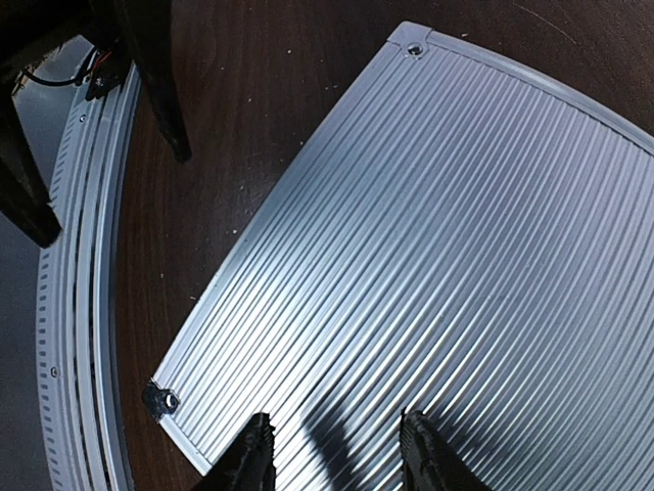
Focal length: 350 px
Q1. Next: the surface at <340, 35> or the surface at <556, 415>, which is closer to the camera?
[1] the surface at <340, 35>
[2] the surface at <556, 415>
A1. 2

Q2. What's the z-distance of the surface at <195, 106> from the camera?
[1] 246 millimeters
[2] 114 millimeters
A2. 1

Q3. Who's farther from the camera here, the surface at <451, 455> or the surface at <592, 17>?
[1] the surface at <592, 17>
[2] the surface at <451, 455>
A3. 1

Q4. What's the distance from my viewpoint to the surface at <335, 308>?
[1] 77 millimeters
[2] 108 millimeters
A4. 2

